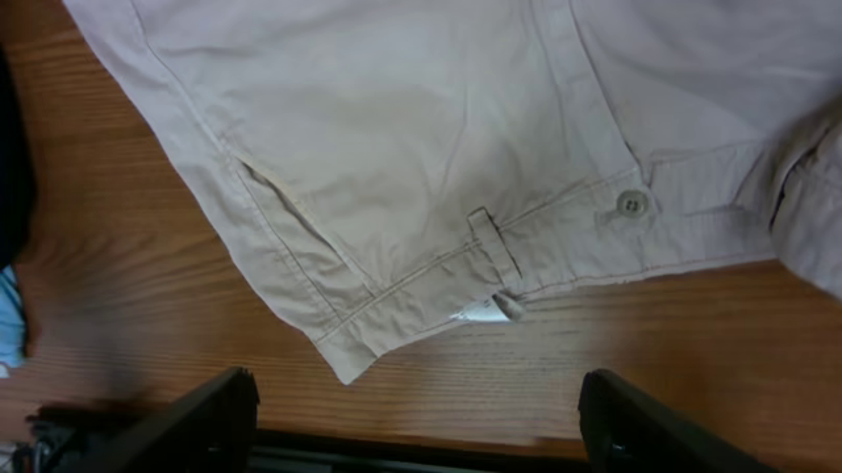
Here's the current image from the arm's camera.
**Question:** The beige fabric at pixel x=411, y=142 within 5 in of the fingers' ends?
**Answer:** no

